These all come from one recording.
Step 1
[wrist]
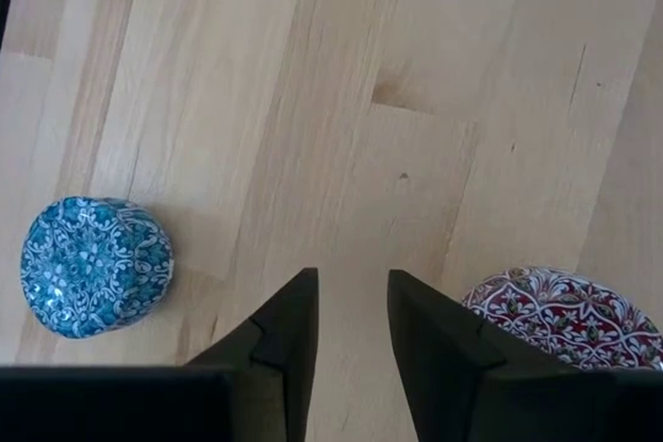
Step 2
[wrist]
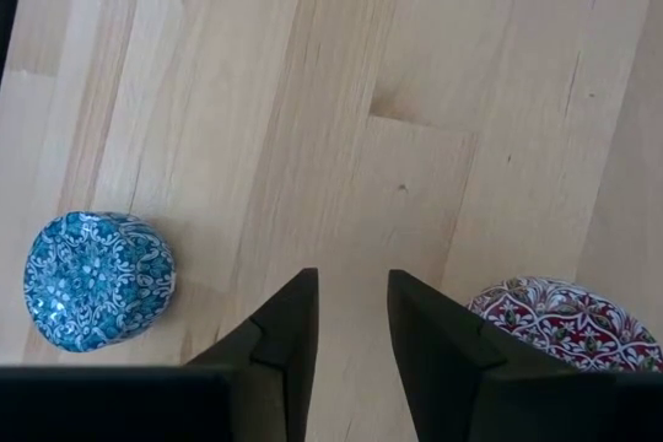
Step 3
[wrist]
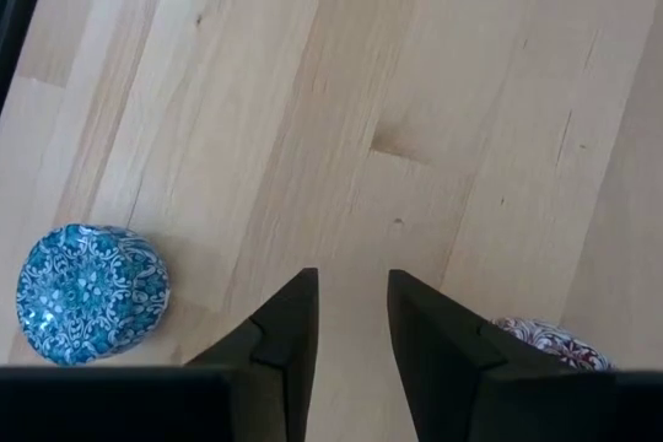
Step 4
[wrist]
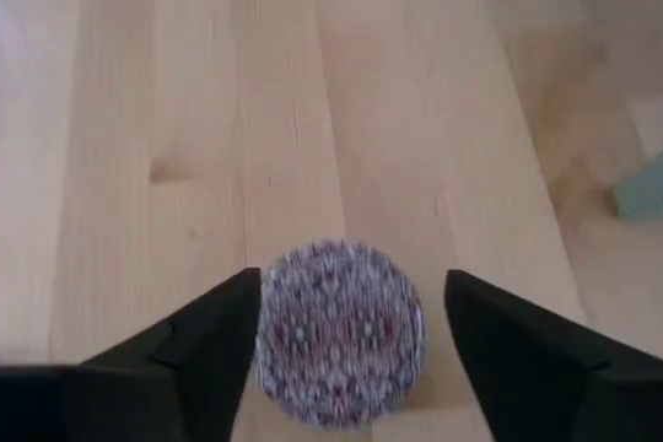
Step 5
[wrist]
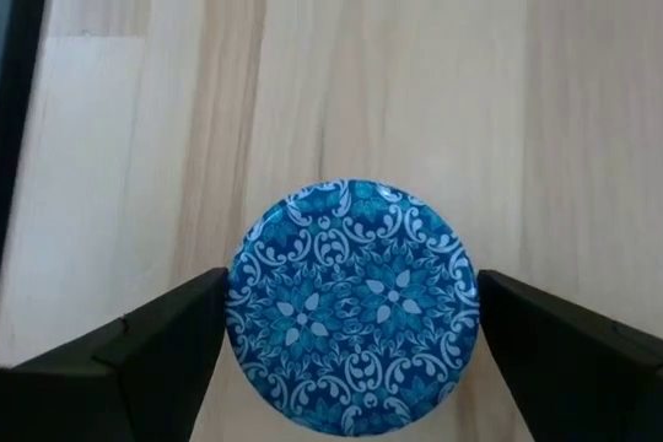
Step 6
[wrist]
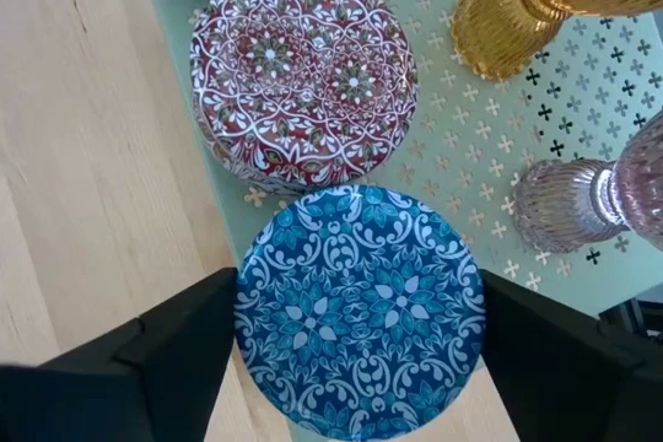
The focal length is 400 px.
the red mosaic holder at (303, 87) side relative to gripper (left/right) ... left
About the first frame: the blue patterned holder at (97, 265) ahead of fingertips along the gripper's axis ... 5 centimetres
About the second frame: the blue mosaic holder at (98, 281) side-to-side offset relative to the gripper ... 10 centimetres left
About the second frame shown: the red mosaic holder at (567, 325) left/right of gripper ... right
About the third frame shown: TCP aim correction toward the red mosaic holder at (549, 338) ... 6 centimetres right and 2 centimetres down
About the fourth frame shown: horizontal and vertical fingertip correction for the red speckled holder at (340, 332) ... 0 centimetres left and 2 centimetres down
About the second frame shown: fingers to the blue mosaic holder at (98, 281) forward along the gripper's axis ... 5 centimetres
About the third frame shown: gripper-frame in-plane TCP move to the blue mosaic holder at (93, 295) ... 10 centimetres left and 3 centimetres down
